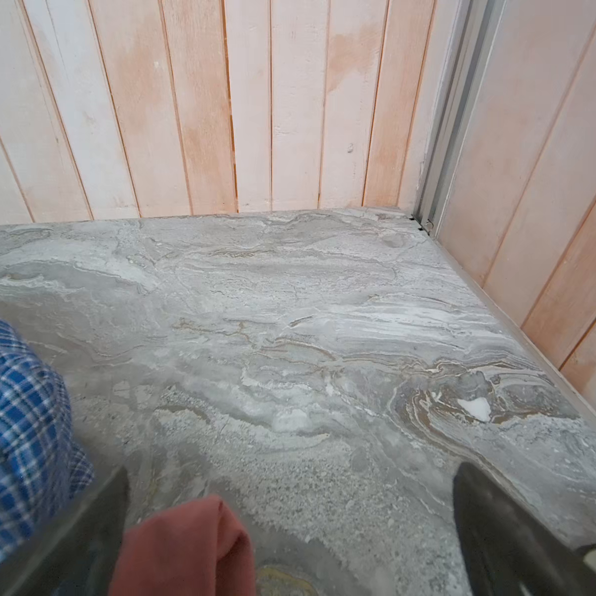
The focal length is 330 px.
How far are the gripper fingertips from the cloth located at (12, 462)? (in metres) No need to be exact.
about 0.08 meters
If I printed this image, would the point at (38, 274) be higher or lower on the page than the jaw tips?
higher
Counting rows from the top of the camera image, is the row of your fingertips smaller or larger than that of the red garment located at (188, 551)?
smaller
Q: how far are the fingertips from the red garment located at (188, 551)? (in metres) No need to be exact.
about 0.08 meters
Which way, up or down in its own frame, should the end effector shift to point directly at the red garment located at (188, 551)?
down
